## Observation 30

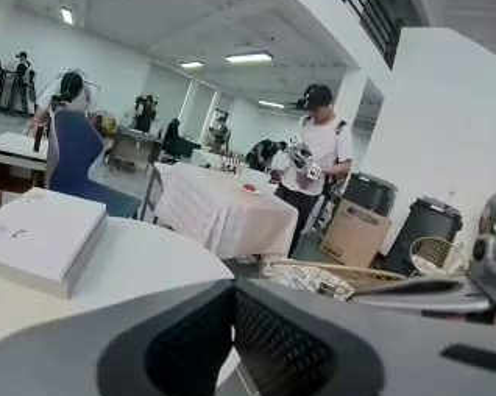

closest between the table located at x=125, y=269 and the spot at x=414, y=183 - The table located at x=125, y=269
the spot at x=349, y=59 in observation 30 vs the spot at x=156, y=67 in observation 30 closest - The spot at x=349, y=59 in observation 30
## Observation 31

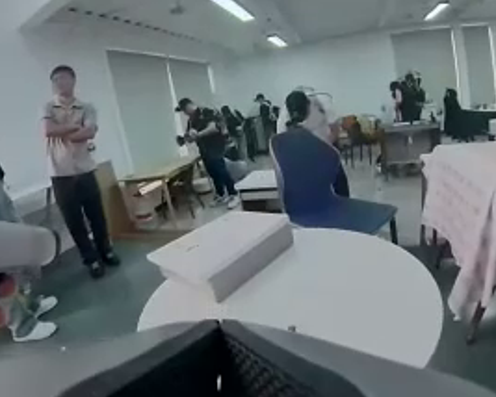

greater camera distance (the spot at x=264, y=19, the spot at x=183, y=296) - The spot at x=264, y=19
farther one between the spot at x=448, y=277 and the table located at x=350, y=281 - The spot at x=448, y=277
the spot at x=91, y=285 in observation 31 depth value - 6.4 feet
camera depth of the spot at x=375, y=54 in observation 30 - 8.9 feet
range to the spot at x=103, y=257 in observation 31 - 7.1 feet
